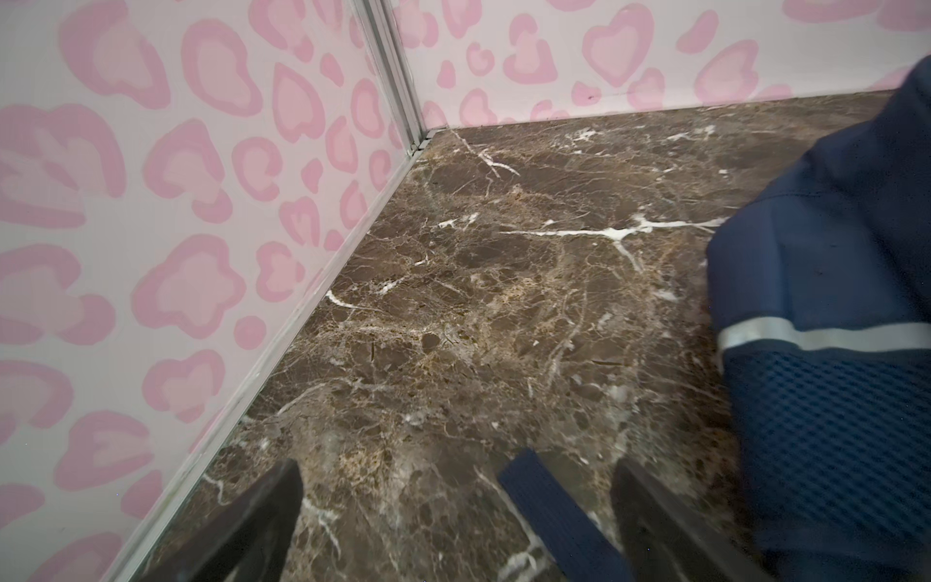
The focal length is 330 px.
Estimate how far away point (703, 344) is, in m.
0.201
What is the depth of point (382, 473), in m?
0.203
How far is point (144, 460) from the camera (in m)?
0.256
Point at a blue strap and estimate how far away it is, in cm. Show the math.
Location: (589, 560)
Edges: (544, 544), (583, 512)
Span in pixels = sqrt((583 - 544)^2 + (544 - 512)^2) = 50 px
True span ≈ 2.4 cm
Distance = focal length * true span / span in pixels = 330 * 2.4 / 50 = 15.8 cm
